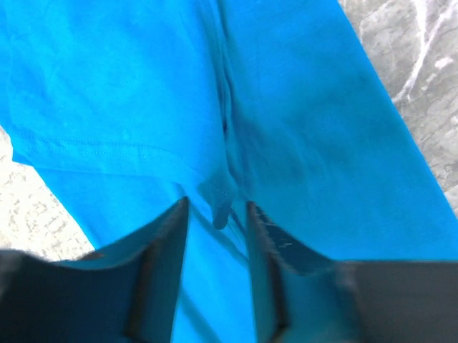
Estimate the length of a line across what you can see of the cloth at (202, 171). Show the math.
Actual size ~ 25.9 cm
Edges: (38, 171), (429, 171)
Size in pixels = 429 - 38 = 391 px
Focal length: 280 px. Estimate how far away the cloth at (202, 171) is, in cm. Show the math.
Distance = focal length * actual size / size in pixels = 280 * 25.9 / 391 = 18.5 cm
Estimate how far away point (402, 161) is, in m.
0.169
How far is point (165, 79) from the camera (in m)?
0.161
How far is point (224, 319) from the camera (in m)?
0.209
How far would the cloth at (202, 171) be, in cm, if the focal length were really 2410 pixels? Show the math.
Distance = focal length * actual size / size in pixels = 2410 * 25.9 / 391 = 159.6 cm
